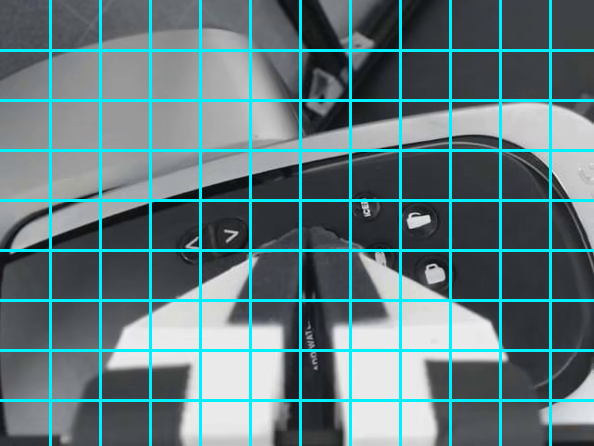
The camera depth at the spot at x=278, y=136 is 20 cm.
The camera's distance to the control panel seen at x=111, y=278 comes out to 18 cm.
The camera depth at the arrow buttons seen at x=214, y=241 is 17 cm.
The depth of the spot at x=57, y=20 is 29 cm.
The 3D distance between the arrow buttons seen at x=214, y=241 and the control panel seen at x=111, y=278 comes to 3 cm.
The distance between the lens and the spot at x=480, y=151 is 17 cm.
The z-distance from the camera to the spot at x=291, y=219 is 17 cm.
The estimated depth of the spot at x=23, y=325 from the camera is 18 cm.
